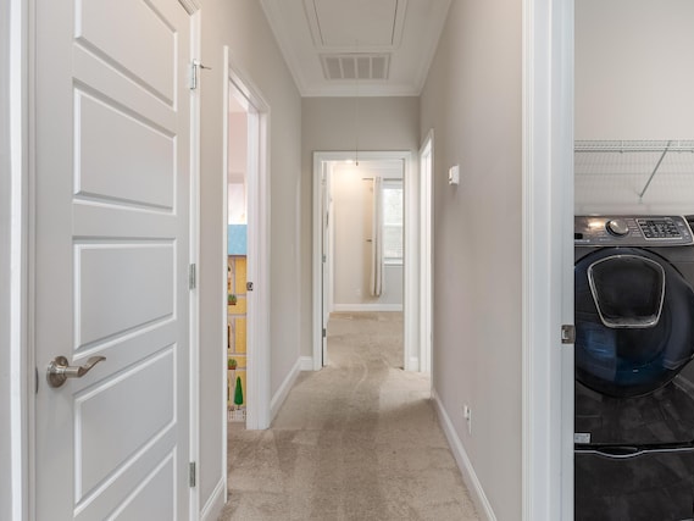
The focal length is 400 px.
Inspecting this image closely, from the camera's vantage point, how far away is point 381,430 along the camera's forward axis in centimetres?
268

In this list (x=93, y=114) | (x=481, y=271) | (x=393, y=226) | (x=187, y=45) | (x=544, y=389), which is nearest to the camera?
(x=93, y=114)

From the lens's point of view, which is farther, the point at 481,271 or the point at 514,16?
the point at 481,271

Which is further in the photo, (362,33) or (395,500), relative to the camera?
(362,33)

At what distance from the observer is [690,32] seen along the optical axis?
2008 mm

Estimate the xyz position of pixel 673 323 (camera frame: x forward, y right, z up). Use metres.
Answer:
(1.55, 1.28, -0.25)

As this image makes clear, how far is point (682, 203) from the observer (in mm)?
2059

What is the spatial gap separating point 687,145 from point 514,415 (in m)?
1.69

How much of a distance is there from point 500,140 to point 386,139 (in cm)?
252

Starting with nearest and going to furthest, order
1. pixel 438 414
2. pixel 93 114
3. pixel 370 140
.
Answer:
pixel 93 114, pixel 438 414, pixel 370 140

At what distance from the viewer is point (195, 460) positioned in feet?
5.35

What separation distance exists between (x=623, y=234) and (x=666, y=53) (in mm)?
1167

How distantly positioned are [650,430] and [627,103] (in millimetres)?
1560

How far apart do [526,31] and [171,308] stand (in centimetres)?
151

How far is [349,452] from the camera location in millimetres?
2383

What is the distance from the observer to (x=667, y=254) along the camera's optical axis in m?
1.59

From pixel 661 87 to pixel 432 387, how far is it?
8.00 feet

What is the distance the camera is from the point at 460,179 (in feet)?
7.35

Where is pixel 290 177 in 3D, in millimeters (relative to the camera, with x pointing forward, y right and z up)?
(3555, -485, 724)

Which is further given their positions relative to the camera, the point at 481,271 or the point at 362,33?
the point at 362,33

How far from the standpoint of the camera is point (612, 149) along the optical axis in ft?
6.55

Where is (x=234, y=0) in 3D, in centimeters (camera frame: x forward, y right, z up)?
(206, -56, 131)

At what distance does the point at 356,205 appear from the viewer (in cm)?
771
